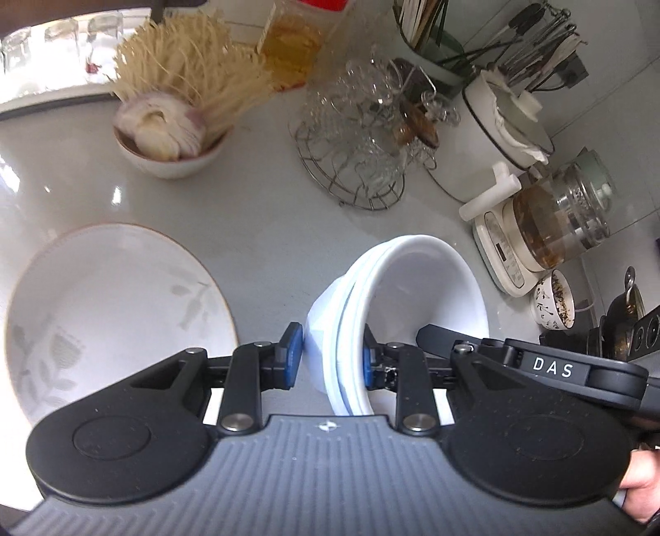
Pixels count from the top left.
| distant one of the small patterned cup seen at (553,303), the large white plate seen at (115,305) | The small patterned cup |
| nearest to cam (the point at (120,316)|the white pot seen at (495,136)) | The point at (120,316) |
| estimated depth of the point at (125,61) | 19.2 cm |
| the point at (400,19) distance to camera | 34.2 cm |
| the small patterned cup seen at (553,303) ↔ the large white plate seen at (115,305) distance | 62.2 cm |
